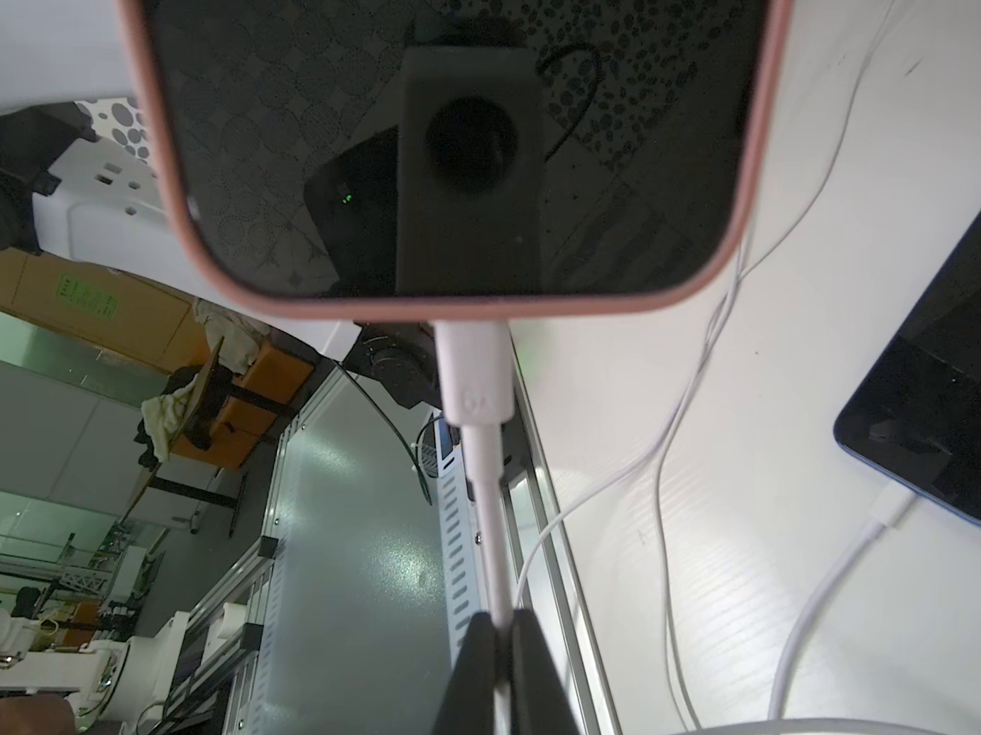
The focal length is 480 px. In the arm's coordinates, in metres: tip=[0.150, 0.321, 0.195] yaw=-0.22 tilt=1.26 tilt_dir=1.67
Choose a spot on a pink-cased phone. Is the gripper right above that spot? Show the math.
Pink-cased phone: at (289, 306)
Spot straight below the gripper: (815, 708)
Offset right in the picture ≈ 0.024 m, after correcting for the viewing angle (in raw pixels, the point is left of the landing spot)
Offset up in the picture ≈ 0.025 m
Picture right, in the arm's axes = (cos(yaw), sin(yaw)) = (cos(-0.22), sin(-0.22)) = (0.976, -0.218)
Picture up, in the arm's axes = (-sin(yaw), cos(yaw)) = (0.218, 0.976)
Move = offset right × picture right + offset up × picture up = 0.024 × (0.976, -0.218) + 0.025 × (0.218, 0.976) = (0.029, 0.019) m
Goal = tip + move = (0.150, 0.321) + (0.029, 0.019) = (0.179, 0.340) m
Distance to move = √(0.029² + 0.019²) = 0.035 m
Lined up (within 0.02 m)? 0.035 ≥ 0.02, so no
